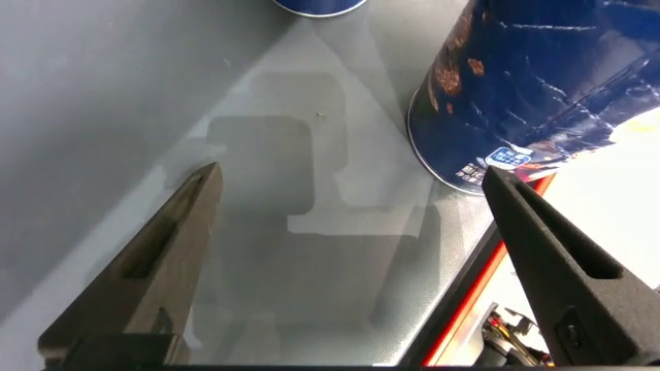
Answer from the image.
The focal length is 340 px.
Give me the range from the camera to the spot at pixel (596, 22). approx. 7 centimetres
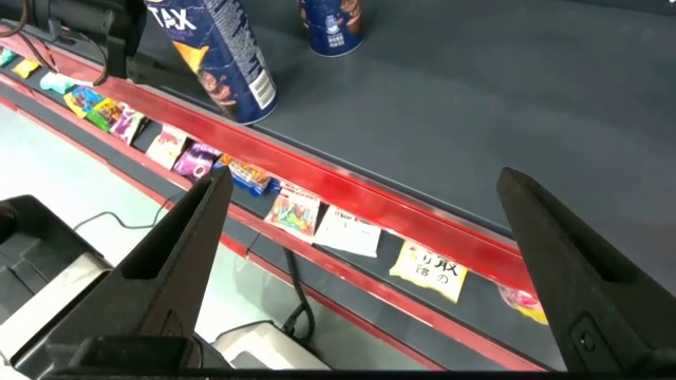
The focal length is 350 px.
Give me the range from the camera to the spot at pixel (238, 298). approx. 122 centimetres
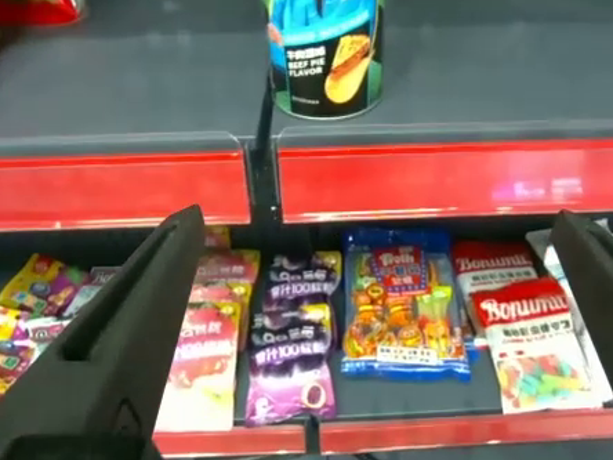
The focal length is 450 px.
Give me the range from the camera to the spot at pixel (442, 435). approx. 53 centimetres
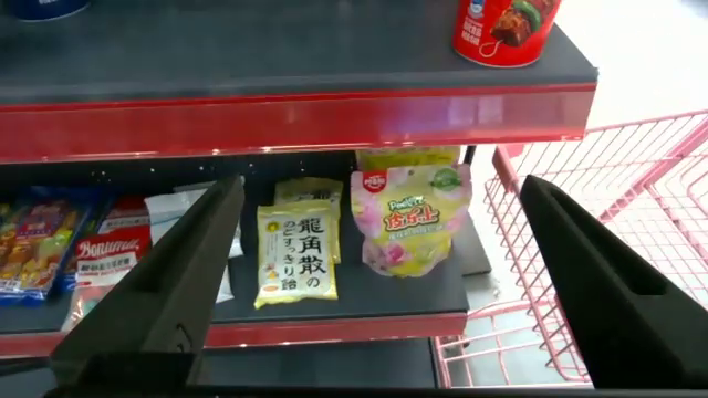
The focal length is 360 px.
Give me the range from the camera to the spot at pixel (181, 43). approx. 29 centimetres
